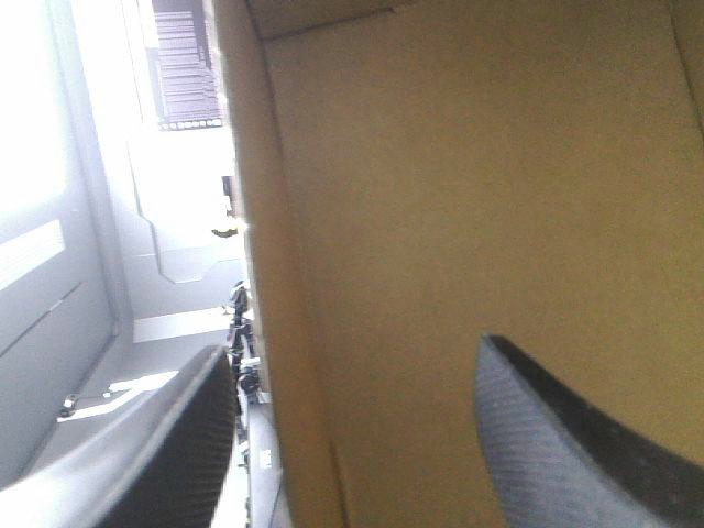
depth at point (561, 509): 0.08 m
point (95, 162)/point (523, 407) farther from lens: Point (95, 162)
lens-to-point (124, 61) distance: 3.99 m
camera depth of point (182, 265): 3.88 m
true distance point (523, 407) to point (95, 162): 4.15 m
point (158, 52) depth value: 4.22 m
